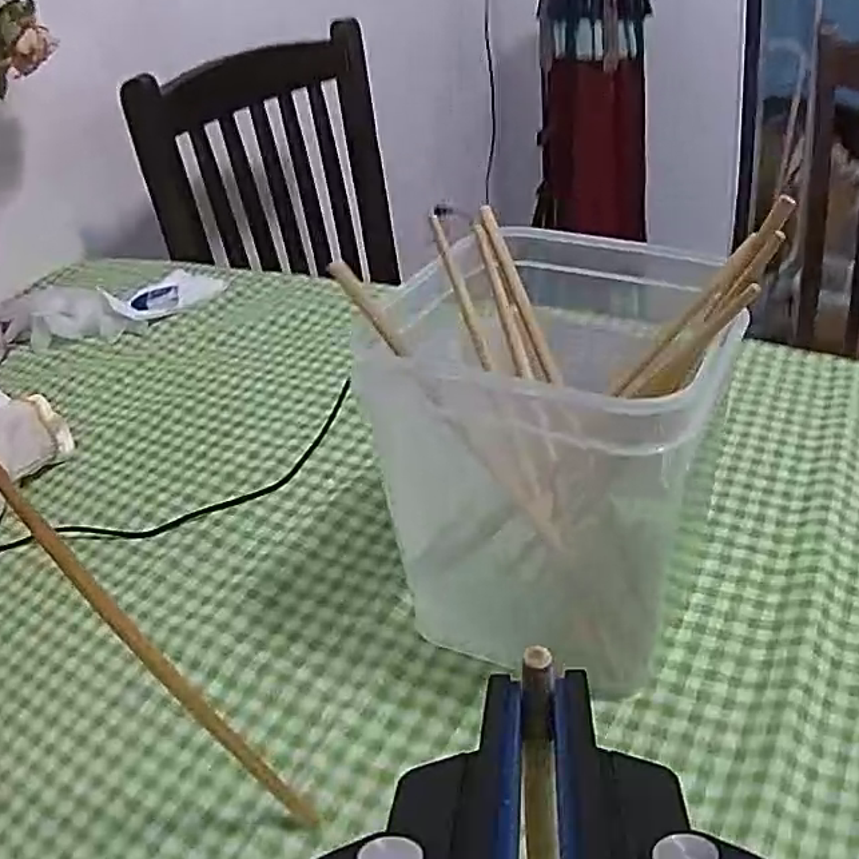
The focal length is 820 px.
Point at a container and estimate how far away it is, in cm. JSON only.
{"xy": [540, 508], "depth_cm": 33.3}
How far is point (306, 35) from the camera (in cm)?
121.0
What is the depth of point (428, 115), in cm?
162.3
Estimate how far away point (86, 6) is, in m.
0.797
